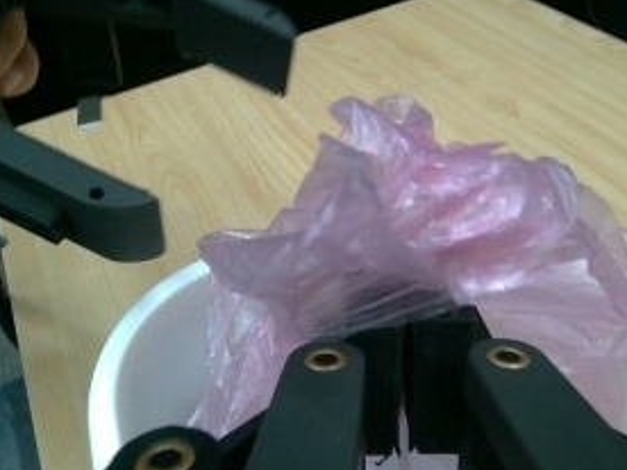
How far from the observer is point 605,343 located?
0.10m

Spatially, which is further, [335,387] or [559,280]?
[559,280]

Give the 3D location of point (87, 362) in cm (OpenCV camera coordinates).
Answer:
(-13.4, 7.6, 30.1)

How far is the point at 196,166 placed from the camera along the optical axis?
414mm

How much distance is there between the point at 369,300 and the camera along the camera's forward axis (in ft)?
0.28

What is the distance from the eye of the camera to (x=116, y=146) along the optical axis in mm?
444

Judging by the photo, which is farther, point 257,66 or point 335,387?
point 257,66

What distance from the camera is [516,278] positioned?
0.09 meters

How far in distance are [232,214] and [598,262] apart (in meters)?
0.30

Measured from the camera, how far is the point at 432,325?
80mm

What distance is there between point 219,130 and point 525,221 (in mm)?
386

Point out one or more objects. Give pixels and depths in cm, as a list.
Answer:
- bag (437, 237): 8.8 cm

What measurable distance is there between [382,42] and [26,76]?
0.42 metres

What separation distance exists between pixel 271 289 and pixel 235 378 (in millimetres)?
33

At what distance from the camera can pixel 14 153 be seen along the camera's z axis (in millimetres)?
108

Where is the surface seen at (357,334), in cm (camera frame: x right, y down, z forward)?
(0.8, 1.7, 8.4)

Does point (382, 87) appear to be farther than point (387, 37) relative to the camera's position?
No

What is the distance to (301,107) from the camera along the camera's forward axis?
0.46 meters
